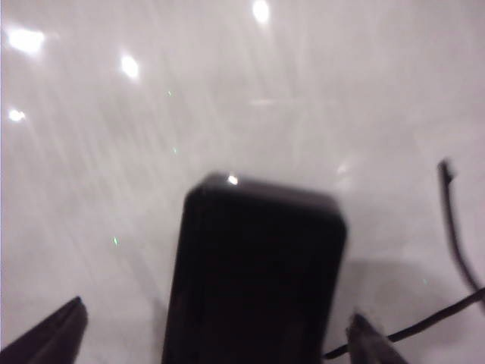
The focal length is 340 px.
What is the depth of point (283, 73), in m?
0.129
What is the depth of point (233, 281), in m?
0.136
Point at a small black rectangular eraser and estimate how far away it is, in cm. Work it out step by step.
Pixel: (256, 273)
Edge pixels: (174, 265), (334, 289)
Apparent span = sqrt((334 - 174)**2 + (289 - 265)**2) = 162 px
Actual span ~ 6.5 cm
Distance from the camera = focal length * actual span / apparent span = 340 * 6.5 / 162 = 13.6 cm
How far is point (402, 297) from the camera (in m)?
0.141
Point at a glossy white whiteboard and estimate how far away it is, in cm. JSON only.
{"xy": [151, 136], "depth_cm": 13.5}
